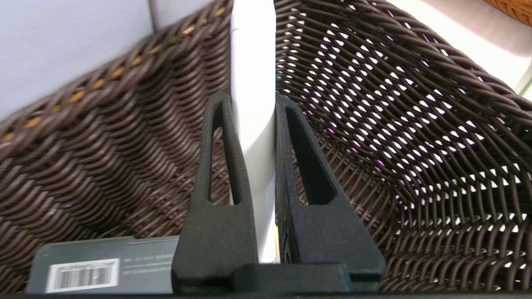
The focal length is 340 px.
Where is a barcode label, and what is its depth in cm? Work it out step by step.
Position in the image: (102, 271)
Endpoints: (47, 279), (118, 272)
Size in pixels = sqrt((118 - 47)**2 + (279 - 272)**2) = 71 px
Real size ~ 3.6 cm
Distance from the camera = focal length * real size / size in pixels = 340 * 3.6 / 71 = 17.2 cm
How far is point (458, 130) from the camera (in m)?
0.18
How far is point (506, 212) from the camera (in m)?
0.16
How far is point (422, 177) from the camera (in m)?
0.21
